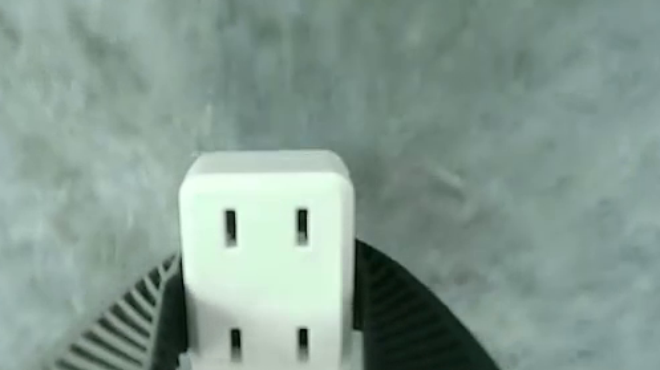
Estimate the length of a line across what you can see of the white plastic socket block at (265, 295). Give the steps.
True span ≈ 2.9 cm
Edges: (186, 295), (351, 295)
Span in pixels = 351 − 186 = 165 px
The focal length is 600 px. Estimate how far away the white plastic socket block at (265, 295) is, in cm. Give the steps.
Distance from the camera = focal length × true span ÷ span in pixels = 600 × 2.9 ÷ 165 = 10.5 cm
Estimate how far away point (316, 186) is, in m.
0.098
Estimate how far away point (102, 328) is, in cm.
9.6
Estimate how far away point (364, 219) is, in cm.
13.9
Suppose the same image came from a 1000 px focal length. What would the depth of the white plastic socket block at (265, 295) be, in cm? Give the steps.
Distance from the camera = focal length × true span ÷ span in pixels = 1000 × 2.9 ÷ 165 = 17.6 cm
